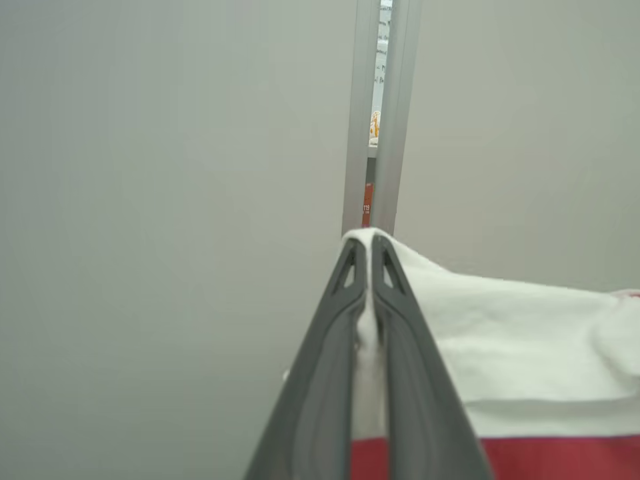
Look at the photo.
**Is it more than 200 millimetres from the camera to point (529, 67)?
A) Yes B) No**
A

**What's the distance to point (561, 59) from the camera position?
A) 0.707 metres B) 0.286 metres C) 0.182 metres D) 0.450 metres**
D

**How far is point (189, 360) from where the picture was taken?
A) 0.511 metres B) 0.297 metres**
A

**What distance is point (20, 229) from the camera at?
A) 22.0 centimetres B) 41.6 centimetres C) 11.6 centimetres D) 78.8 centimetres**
B

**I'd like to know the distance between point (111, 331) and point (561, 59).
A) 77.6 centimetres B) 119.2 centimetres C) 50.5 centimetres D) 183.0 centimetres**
A

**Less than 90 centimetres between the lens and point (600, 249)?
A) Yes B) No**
A

